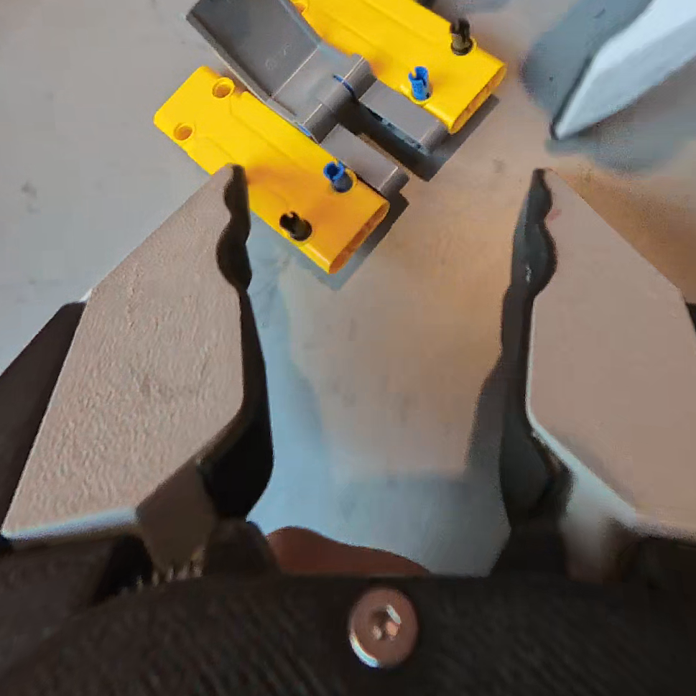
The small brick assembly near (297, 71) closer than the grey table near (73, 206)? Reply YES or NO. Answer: YES
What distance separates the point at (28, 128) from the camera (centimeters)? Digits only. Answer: 17.4
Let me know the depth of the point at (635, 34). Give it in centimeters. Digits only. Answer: 11.1
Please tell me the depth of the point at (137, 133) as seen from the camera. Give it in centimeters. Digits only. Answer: 16.8
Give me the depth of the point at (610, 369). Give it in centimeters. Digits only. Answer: 7.9
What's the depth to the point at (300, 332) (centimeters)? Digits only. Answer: 15.9
